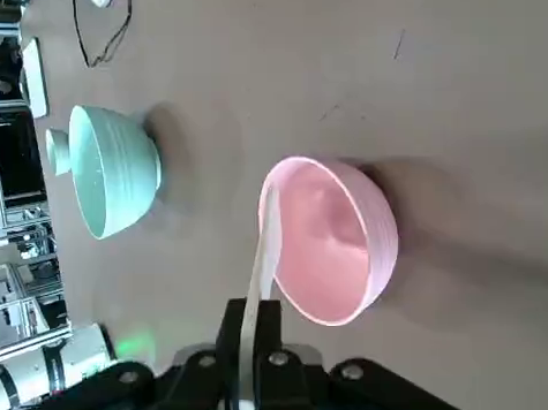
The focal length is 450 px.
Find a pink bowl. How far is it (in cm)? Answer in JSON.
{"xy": [328, 238], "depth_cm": 35.8}
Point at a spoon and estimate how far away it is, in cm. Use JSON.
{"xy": [261, 281], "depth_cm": 15.9}
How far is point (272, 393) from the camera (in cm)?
9.3
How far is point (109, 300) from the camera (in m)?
1.107
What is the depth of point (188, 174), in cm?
60.1
